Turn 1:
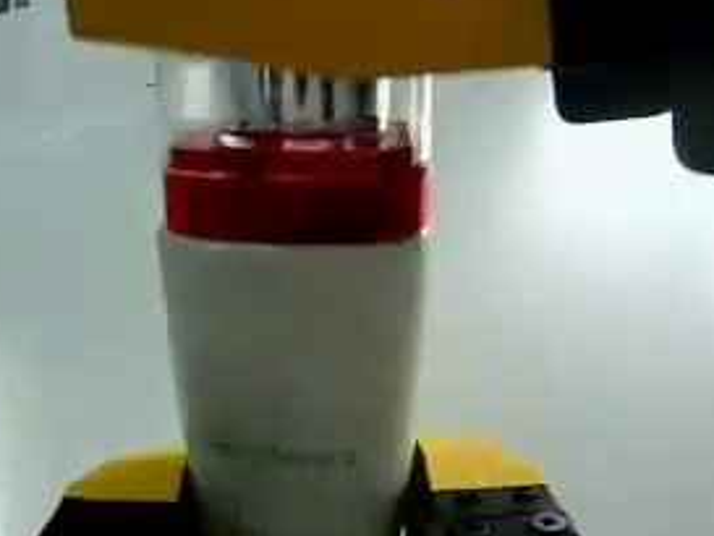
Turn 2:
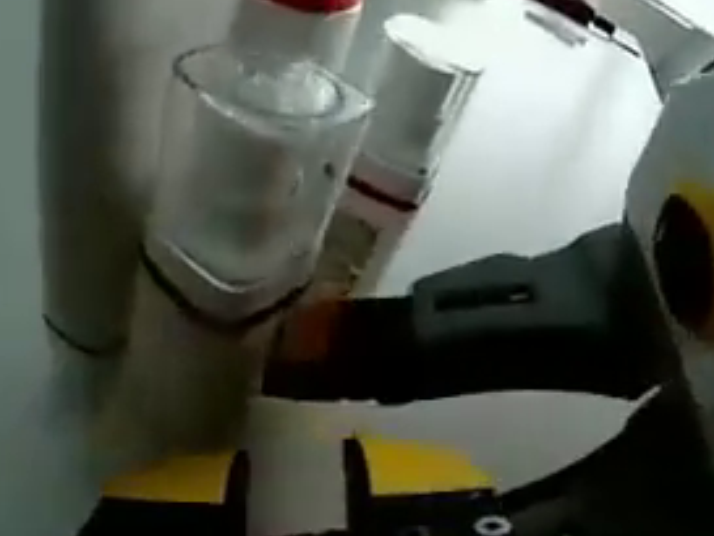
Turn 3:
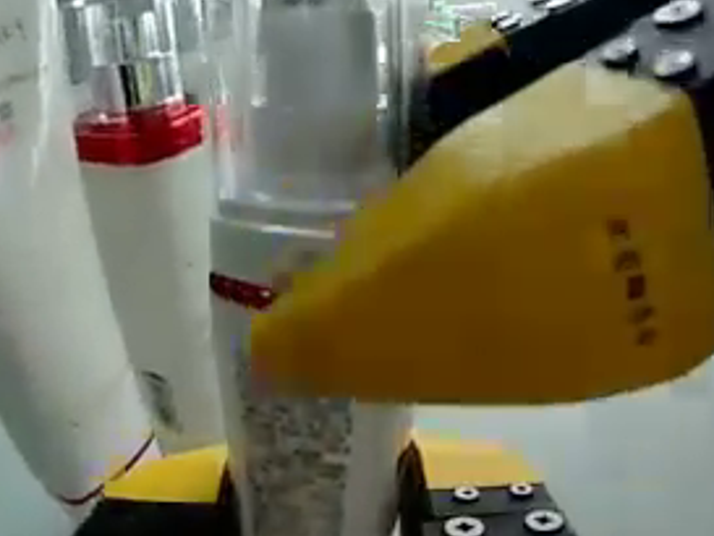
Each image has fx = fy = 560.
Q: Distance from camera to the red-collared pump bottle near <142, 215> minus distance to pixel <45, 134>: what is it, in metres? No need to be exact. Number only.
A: 0.03
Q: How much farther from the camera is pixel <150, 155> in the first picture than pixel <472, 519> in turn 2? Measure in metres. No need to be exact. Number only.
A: 0.27
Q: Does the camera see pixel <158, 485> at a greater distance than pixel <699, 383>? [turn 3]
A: No
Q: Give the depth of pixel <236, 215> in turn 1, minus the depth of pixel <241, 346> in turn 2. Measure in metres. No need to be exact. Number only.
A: -0.05
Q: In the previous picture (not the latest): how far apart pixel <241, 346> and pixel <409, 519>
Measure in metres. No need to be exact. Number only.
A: 0.05
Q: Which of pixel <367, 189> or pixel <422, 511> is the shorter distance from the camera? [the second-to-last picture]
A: pixel <422, 511>
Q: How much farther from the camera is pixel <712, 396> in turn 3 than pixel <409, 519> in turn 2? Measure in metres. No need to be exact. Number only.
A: 0.13
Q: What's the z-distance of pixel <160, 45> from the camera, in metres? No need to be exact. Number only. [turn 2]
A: 0.09
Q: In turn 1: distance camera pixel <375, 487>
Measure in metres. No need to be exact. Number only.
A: 0.08
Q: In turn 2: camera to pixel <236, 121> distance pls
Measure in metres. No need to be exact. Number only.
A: 0.08
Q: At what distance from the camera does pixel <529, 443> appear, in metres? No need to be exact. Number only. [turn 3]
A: 0.20
